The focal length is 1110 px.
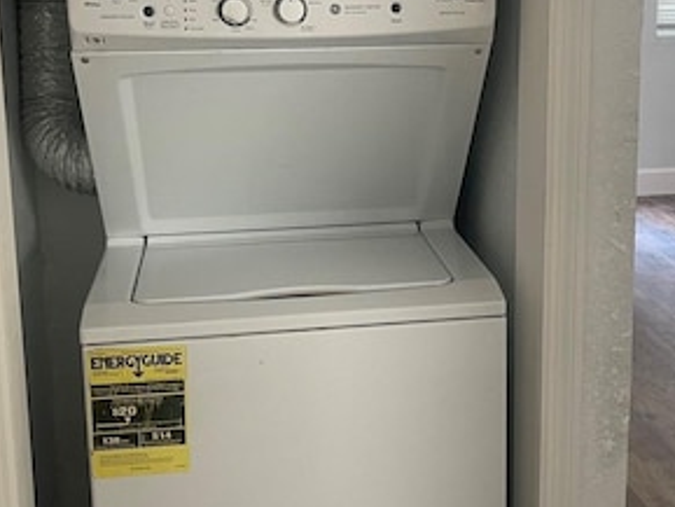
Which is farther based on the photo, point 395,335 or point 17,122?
point 17,122

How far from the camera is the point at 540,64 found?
152 cm

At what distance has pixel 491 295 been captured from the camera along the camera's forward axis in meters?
1.64

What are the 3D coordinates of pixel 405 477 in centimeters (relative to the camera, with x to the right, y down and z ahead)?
(10, 33, 167)

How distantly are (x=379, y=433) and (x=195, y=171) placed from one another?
20.5 inches

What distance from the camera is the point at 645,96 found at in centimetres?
539

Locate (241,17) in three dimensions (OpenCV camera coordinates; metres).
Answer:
(-0.13, -0.33, 1.57)

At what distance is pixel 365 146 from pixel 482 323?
1.22 feet

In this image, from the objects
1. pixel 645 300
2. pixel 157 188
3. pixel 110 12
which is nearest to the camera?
pixel 110 12

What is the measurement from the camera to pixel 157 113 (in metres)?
1.71

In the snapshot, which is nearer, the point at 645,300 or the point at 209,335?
the point at 209,335

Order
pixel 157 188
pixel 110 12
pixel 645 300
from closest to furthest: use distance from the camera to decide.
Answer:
pixel 110 12 < pixel 157 188 < pixel 645 300

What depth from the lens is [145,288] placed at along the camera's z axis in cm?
169

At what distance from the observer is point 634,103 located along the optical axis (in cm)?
153

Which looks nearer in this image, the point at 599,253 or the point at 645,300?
the point at 599,253

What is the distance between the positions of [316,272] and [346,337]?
17 cm

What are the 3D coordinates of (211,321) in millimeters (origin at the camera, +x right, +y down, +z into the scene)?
(-174, 93, 1580)

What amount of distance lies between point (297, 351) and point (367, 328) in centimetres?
10

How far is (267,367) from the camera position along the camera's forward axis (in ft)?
5.23

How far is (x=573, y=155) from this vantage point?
1518mm

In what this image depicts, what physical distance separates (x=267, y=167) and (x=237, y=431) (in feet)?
1.47

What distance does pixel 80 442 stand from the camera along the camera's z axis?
2.25m

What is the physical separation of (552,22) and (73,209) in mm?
1053
